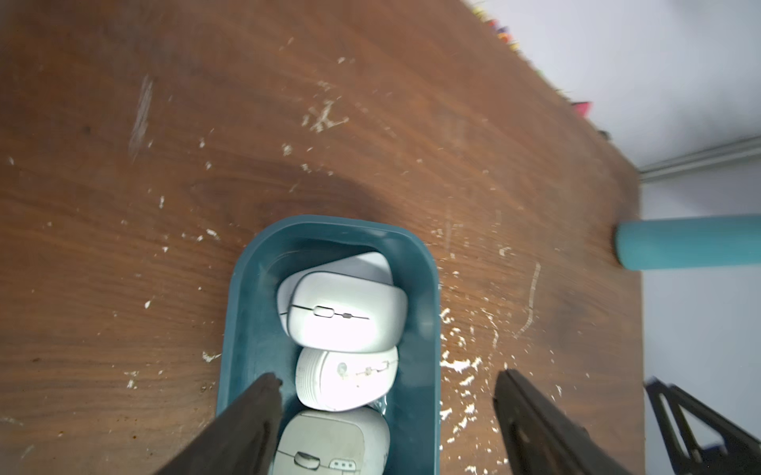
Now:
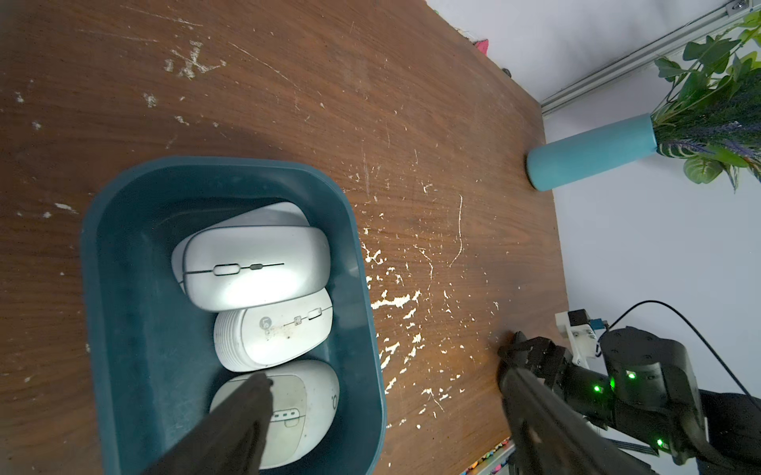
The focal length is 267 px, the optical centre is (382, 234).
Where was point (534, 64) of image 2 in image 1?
[637, 129]
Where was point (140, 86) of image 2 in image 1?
[281, 138]
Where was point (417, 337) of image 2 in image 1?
[471, 408]
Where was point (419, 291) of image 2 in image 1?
[479, 358]
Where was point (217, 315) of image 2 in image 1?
[302, 349]
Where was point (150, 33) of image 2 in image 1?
[296, 93]
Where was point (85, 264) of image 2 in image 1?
[231, 301]
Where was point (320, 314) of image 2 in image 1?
[386, 367]
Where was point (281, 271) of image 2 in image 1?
[365, 324]
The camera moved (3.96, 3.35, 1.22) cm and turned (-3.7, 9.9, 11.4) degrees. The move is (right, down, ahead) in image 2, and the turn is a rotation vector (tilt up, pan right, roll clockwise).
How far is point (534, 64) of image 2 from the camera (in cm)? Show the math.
Match in image 1: (637, 129)
Lens distortion: small, but non-square pixels can throw off triangulation
Depth ≈ 64.6 cm
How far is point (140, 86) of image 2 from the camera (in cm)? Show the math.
Match in image 1: (281, 138)
Lens distortion: small, but non-square pixels can throw off triangulation
Depth ≈ 20.6 cm
